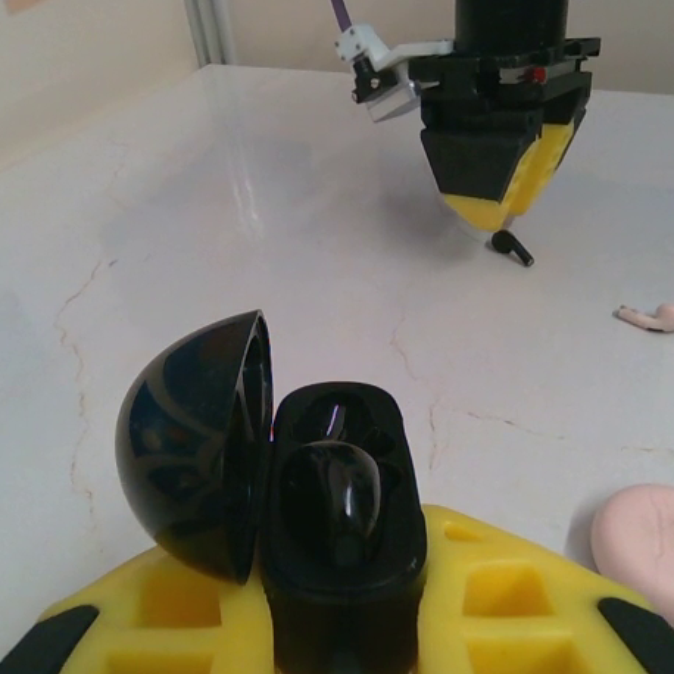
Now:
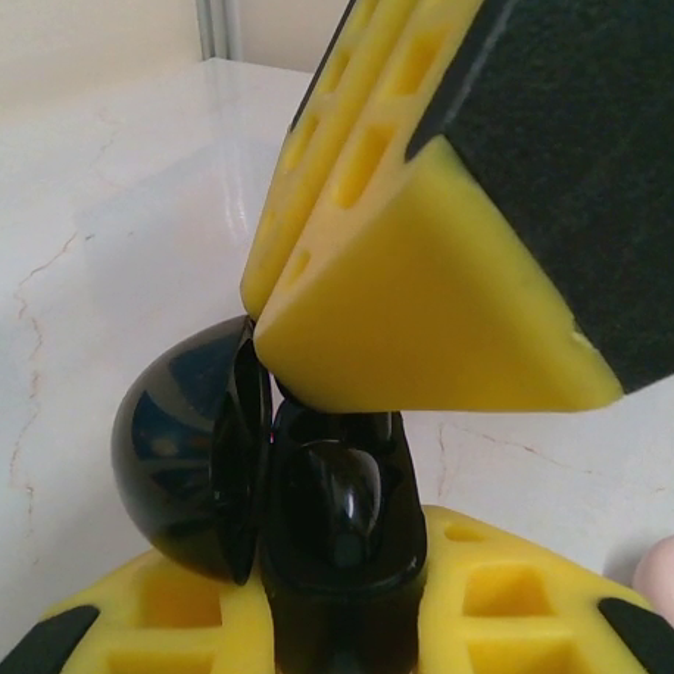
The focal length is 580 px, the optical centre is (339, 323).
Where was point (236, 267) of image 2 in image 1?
[245, 277]
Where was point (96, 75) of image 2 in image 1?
[101, 97]
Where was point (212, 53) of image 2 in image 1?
[207, 60]
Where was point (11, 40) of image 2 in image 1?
[20, 77]
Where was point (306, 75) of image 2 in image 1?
[298, 72]
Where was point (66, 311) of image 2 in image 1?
[101, 334]
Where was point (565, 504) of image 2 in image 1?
[539, 468]
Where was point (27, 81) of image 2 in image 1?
[39, 113]
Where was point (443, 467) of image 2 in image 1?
[433, 444]
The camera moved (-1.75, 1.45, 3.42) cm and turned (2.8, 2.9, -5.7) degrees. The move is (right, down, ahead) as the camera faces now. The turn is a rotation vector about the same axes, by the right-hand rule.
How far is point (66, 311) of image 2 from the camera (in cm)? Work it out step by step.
In image 1: (101, 334)
Lens distortion: small
With the camera's turn undone = (101, 334) rotated by (-2.8, -2.9, 5.7) degrees = (64, 337)
Parallax in y = 337 - 311 = 26 px
Pixels from centre = 337 - 323 = 14 px
Depth = (focal length × move down - pixels from centre × move ahead) / parallax = (580 × 1.45 - 14 × 3.42) / 26 = (841 - 47.88) / 26 = 793.12 / 26 = 30.5 cm
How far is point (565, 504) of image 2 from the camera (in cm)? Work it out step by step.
In image 1: (539, 468)
Lens distortion: small
With the camera's turn undone = (539, 468) rotated by (-2.8, -2.9, 5.7) degrees = (493, 514)
Parallax in x = 493 - 565 = -72 px
Pixels from centre = 493 - 339 = 154 px
Depth = (focal length × move right - pixels from centre × move ahead) / parallax = (580 × (-1.75) - 154 × 3.42) / (-72) = (-1015 - 526.68) / (-72) = -1541.68 / (-72) = 21.4 cm
